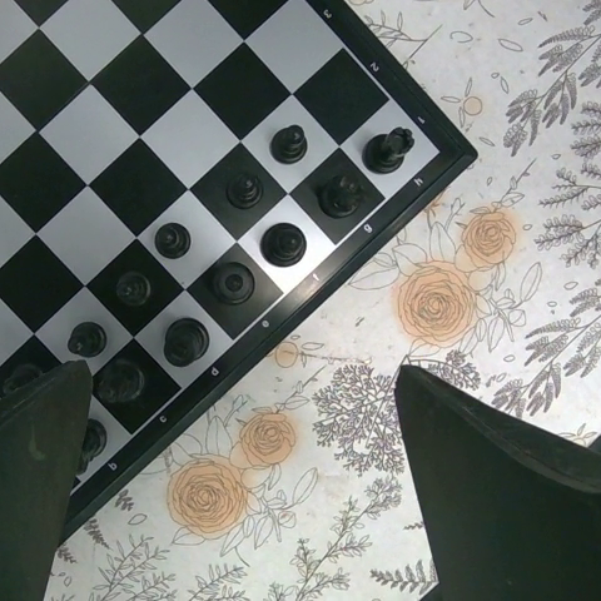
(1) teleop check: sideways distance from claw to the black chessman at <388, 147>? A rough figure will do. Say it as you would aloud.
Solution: fifty-eight millimetres to the right
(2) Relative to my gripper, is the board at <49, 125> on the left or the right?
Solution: left
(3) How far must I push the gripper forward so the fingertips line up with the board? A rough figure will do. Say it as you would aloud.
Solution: one hundred thirty-one millimetres
